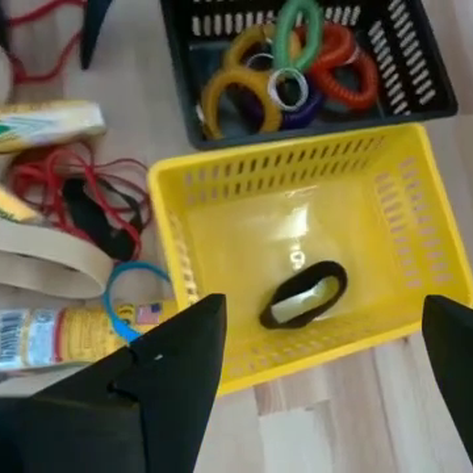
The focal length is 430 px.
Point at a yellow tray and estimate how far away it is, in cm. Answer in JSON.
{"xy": [417, 284], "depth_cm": 26.3}
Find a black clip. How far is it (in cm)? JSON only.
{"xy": [305, 292], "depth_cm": 26.0}
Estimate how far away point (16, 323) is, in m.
0.21
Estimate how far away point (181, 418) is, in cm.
7.4
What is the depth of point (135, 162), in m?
0.26
